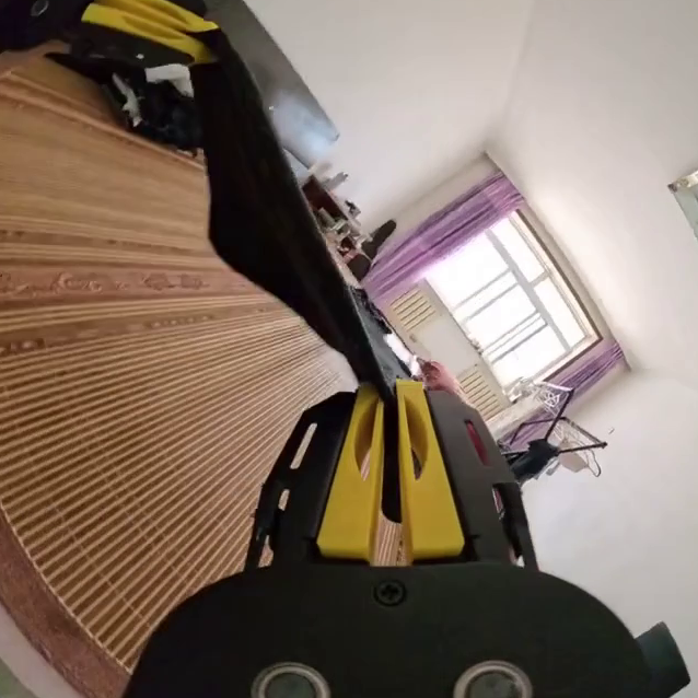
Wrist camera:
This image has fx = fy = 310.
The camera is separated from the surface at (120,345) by 16.2 inches.
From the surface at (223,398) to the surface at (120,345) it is 8.1 inches.
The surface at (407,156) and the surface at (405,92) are 44.0 inches apart.
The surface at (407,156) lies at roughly 121.9 inches from the camera.
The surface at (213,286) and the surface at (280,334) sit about 8.8 inches from each other.
